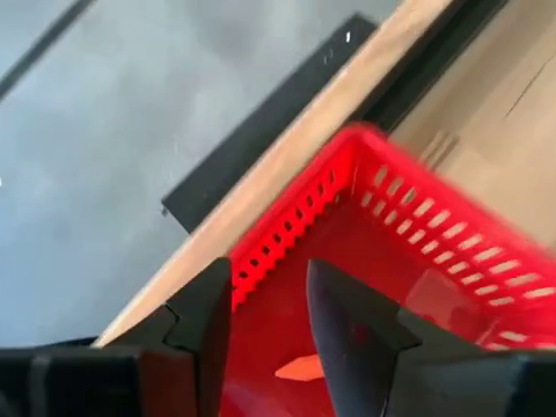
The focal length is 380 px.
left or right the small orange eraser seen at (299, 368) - right
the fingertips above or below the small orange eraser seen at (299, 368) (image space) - above
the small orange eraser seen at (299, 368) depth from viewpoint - 7.0in
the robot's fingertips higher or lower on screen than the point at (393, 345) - higher
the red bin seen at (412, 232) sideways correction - 2.6in to the right
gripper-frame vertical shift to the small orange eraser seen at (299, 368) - 3.0in down
